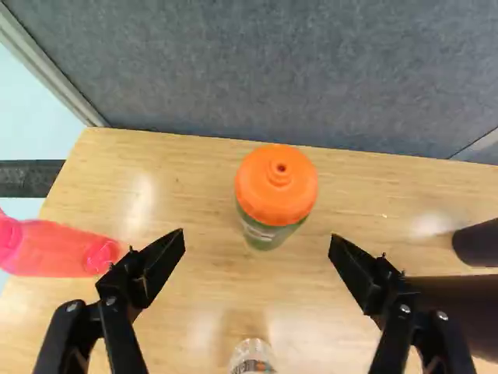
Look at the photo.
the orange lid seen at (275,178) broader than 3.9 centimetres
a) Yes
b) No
a
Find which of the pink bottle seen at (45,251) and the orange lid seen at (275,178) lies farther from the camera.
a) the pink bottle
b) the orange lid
a
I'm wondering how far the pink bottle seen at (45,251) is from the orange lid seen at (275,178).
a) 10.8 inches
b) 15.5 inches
a
